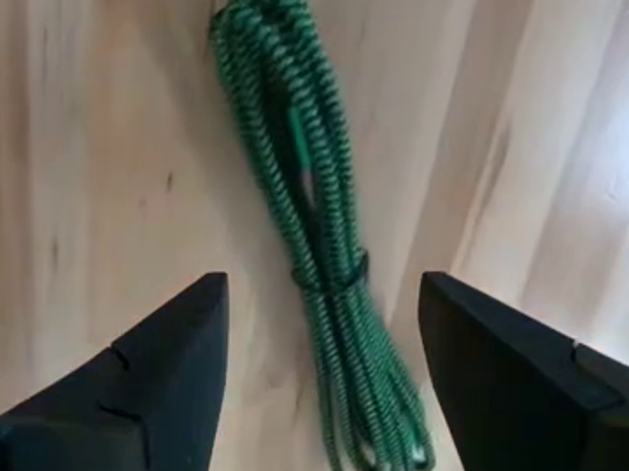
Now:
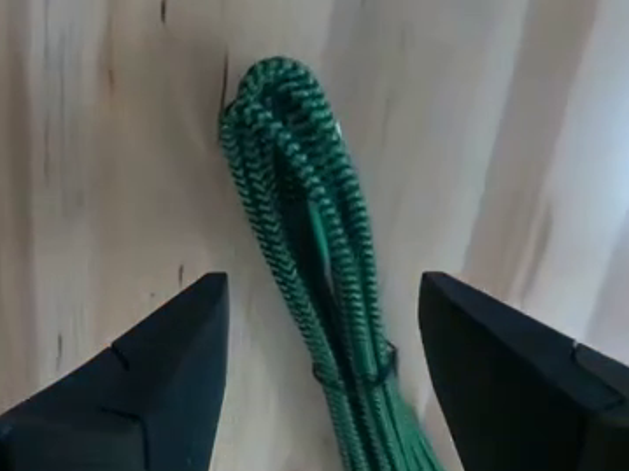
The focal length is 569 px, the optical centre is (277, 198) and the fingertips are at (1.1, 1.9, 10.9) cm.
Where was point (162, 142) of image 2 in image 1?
[154, 50]
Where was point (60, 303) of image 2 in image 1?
[55, 209]
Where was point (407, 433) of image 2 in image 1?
[377, 336]
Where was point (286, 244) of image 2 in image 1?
[270, 147]
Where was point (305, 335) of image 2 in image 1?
[286, 240]
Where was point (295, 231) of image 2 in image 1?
[279, 132]
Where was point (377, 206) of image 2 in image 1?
[353, 110]
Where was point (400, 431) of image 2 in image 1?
[370, 333]
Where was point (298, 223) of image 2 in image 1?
[282, 123]
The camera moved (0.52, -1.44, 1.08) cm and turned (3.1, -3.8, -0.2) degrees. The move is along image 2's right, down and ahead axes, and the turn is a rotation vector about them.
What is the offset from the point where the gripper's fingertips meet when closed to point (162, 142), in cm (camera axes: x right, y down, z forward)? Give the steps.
Match in image 1: (154, 50)
Lens distortion: small
With the camera's turn undone = (154, 50) rotated by (-3.1, 3.8, 0.2) degrees = (195, 84)
Parallax in y = 84 - 142 = -58 px
Pixels from centre = 84 - 198 = -114 px
Depth = (focal length * move down - pixels from centre * move ahead) / parallax = (569 * (-1.44) - (-114) * 1.08) / (-58) = (-819.36 - (-123.12)) / (-58) = -696.24 / (-58) = 12.0 cm
Right of the camera = (x - centre x) * depth / focal length = (162 - 277) * 12.0 / 569 = -2.4 cm
Down from the camera = (y - centre y) * depth / focal length = (142 - 198) * 12.0 / 569 = -1.2 cm
Offset = (right, down, depth) - fingertips = (-2.4, -1.2, 12.0) - (1.1, 1.9, 10.9) = (-3.5, -3.1, 1.1) cm
Between the fingers? no
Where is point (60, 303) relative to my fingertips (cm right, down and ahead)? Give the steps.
Match in image 1: (55, 209)
Lens distortion: small
With the camera's turn undone = (55, 209) rotated by (-3.1, 3.8, 0.2) degrees = (97, 239)
Parallax in y = 239 - 303 = -64 px
Pixels from centre = 239 - 198 = 41 px
Depth = (focal length * move down - pixels from centre * move ahead) / parallax = (569 * (-1.44) - 41 * 1.08) / (-64) = (-819.36 - 44.28) / (-64) = -863.64 / (-64) = 13.5 cm
Right of the camera = (x - centre x) * depth / focal length = (60 - 277) * 13.5 / 569 = -5.1 cm
Down from the camera = (y - centre y) * depth / focal length = (303 - 198) * 13.5 / 569 = 2.5 cm
Offset = (right, down, depth) - fingertips = (-5.1, 2.5, 13.5) - (1.1, 1.9, 10.9) = (-6.2, 0.6, 2.6) cm
Between the fingers? no
